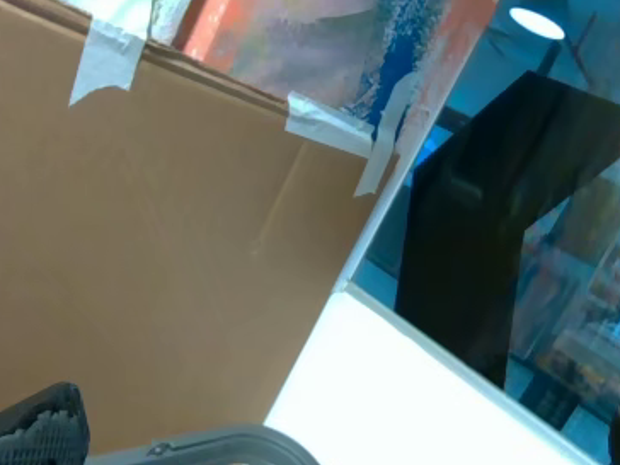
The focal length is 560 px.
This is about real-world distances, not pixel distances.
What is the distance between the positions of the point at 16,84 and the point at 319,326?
2.015ft

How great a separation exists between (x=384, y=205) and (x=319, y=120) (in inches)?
9.89

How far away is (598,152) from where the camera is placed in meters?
0.72

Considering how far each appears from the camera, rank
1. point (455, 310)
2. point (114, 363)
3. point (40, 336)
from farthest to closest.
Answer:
point (455, 310) → point (114, 363) → point (40, 336)

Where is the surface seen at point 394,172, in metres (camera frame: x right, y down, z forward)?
(0.134, -0.094, 0.868)

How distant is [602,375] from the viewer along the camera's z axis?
69.5 cm

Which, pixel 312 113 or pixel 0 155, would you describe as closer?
pixel 0 155

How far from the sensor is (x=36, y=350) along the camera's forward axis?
570mm

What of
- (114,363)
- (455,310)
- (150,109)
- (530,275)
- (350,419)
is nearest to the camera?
(150,109)

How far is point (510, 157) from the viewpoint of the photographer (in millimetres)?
798

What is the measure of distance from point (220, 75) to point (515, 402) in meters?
0.58

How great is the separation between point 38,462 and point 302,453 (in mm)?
551

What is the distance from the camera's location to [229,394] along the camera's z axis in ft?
2.78

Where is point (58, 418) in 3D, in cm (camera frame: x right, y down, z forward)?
(-4.2, 3.1, 9.6)

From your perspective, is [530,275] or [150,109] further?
[530,275]

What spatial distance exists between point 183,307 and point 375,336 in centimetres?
34.6

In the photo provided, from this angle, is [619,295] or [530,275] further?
[530,275]

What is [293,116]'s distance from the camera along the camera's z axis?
654 mm

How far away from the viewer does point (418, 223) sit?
879 mm

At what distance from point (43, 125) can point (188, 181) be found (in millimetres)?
163

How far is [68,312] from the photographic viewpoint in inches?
22.57

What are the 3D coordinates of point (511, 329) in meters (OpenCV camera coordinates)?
(0.289, 0.138, 0.774)

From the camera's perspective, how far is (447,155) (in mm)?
861
